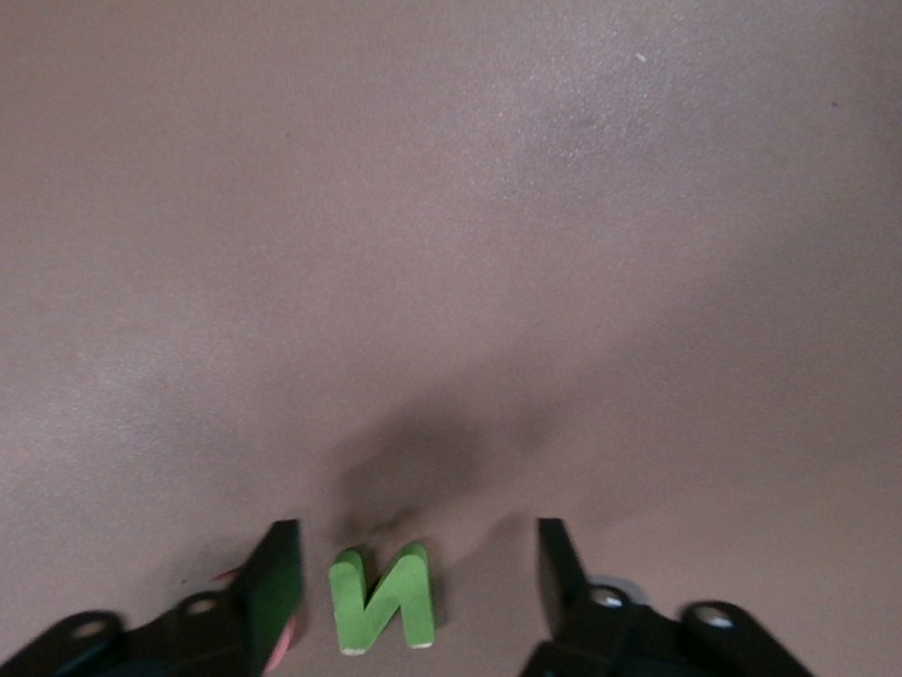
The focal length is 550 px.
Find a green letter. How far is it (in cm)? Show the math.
Pixel: (361, 619)
Opposite edges: (335, 604), (430, 594)
Span in the image = √((430 - 335)² + (604 - 594)²) = 96 px
True span ≈ 3.0 cm
Depth = focal length · true span / span in the image = 550 · 3.0 / 96 = 17.2 cm
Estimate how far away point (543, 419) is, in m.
0.169
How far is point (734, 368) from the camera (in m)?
0.169
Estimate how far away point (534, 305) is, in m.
0.165
